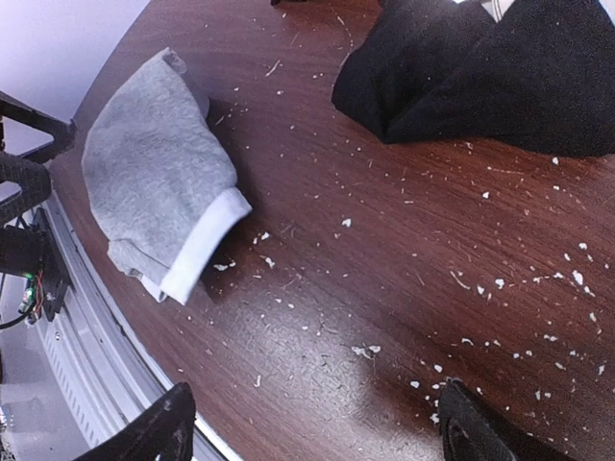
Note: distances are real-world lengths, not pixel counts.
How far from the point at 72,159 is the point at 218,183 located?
1.122ft

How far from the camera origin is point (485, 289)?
132 mm

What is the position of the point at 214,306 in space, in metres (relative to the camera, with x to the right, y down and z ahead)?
(-0.061, 0.049, 0.194)

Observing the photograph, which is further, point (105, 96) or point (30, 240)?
point (105, 96)

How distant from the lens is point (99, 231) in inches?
11.00

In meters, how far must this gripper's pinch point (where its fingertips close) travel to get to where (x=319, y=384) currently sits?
0.068

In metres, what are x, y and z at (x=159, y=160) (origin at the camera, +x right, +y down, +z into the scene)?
(-0.095, -0.042, 0.187)

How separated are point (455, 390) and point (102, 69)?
23.37 inches

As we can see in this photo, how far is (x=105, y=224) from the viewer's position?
0.189 metres

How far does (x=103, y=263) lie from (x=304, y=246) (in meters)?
0.213

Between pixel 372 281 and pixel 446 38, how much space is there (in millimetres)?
131

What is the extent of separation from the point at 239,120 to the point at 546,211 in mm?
202

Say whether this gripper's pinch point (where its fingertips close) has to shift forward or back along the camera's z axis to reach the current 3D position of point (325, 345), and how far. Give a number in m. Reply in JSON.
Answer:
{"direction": "forward", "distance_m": 0.067}

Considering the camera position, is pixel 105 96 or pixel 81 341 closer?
pixel 81 341

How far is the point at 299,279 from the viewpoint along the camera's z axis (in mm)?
174

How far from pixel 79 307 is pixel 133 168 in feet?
0.632

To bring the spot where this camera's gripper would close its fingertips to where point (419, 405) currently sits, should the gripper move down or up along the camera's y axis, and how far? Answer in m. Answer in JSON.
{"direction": "down", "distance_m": 0.028}

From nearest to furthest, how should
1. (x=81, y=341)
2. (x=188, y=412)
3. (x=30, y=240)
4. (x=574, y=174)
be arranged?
(x=188, y=412), (x=574, y=174), (x=81, y=341), (x=30, y=240)

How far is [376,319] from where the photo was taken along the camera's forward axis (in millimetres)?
151

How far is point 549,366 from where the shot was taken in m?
0.110

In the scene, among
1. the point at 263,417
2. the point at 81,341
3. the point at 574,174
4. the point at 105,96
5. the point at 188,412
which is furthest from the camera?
the point at 105,96

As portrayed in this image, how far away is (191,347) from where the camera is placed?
7.69 inches

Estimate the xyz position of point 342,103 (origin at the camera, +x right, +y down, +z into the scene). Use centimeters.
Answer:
(1.7, -6.8, 16.8)

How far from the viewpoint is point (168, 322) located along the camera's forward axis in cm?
20.9

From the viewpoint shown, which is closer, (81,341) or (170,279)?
(170,279)

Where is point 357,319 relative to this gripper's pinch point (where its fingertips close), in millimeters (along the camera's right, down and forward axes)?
(21, -10, 63)

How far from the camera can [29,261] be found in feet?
0.971
